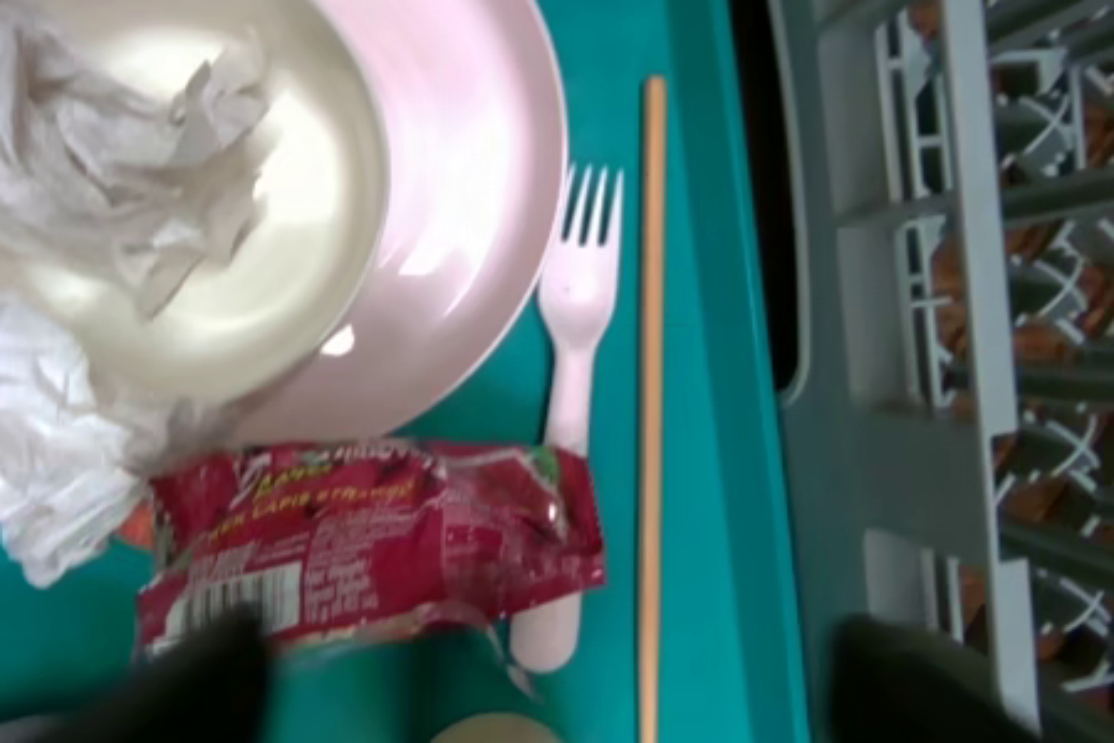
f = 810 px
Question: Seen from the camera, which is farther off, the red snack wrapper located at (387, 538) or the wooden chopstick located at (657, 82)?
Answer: the wooden chopstick

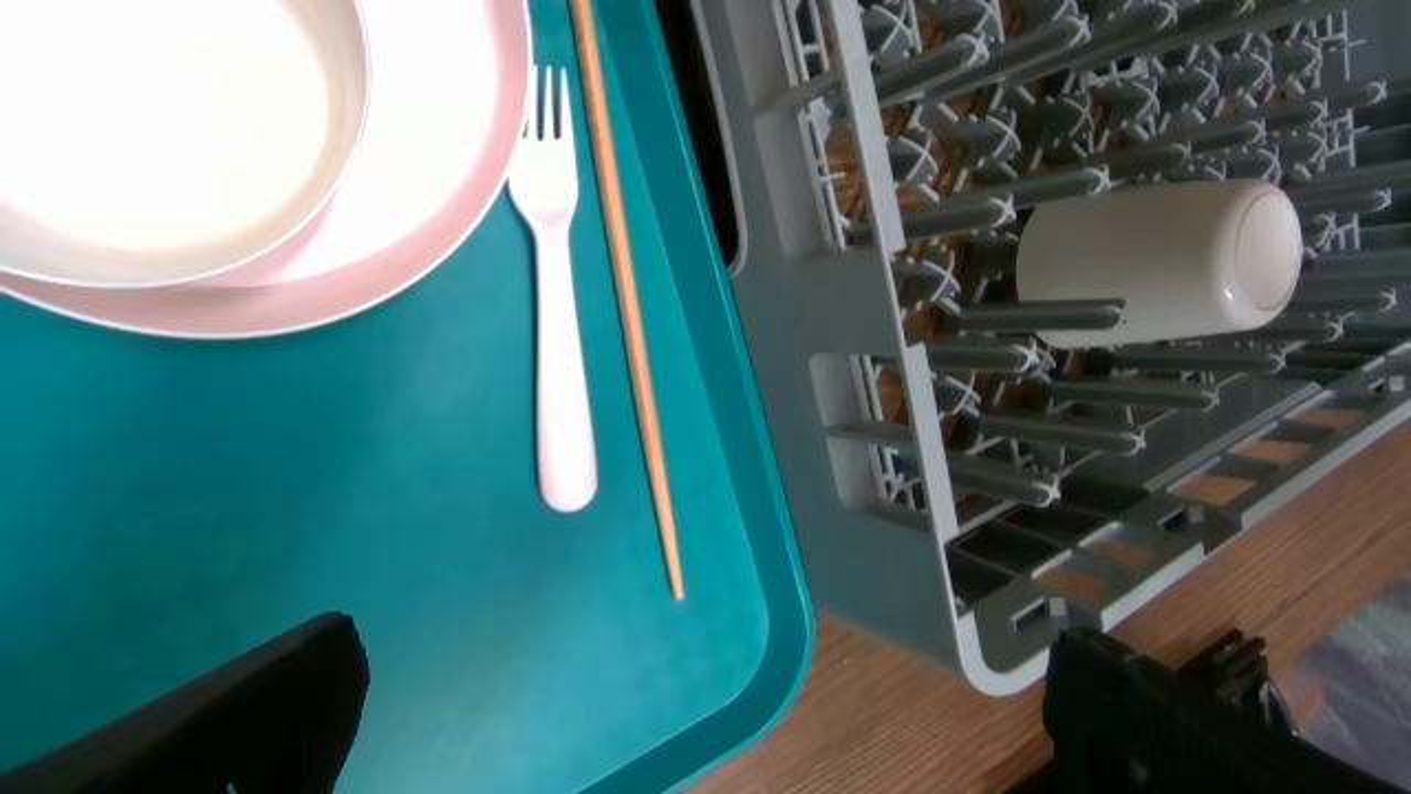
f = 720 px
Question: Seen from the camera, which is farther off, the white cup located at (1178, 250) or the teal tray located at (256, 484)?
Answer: the white cup

